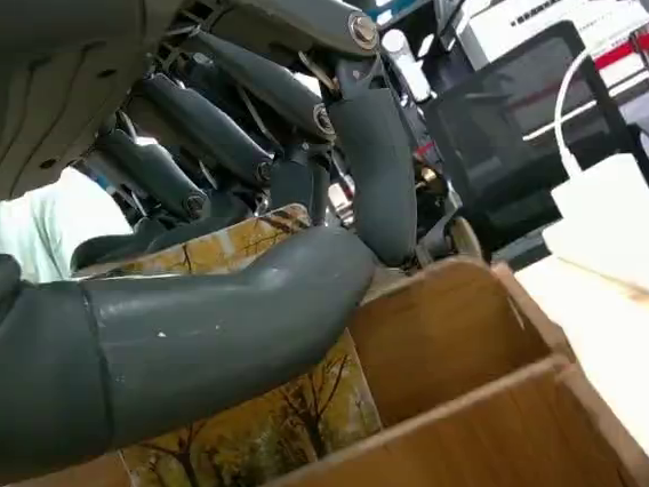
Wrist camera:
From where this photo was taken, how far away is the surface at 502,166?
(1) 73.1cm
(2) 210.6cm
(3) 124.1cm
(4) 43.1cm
(3) 124.1cm
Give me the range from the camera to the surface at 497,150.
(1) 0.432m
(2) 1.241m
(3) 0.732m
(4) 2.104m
(2) 1.241m
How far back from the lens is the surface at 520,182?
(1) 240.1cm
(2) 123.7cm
(2) 123.7cm
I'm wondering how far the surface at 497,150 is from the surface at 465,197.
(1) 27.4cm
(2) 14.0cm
(2) 14.0cm
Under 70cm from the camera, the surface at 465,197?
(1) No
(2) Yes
(1) No
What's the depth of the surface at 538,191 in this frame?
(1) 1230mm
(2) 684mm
(1) 1230mm
